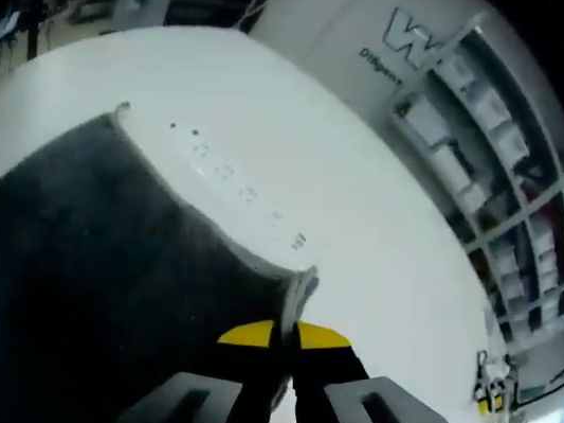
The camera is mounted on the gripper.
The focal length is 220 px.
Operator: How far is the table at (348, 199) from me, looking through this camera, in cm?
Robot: approximately 36.3 cm
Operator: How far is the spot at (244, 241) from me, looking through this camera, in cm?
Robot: approximately 22.5 cm
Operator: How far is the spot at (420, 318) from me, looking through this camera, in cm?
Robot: approximately 31.3 cm
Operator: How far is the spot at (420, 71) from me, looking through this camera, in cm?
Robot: approximately 114.3 cm
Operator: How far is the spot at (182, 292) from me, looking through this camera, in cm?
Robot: approximately 15.5 cm
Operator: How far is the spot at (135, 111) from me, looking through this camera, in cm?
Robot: approximately 23.5 cm
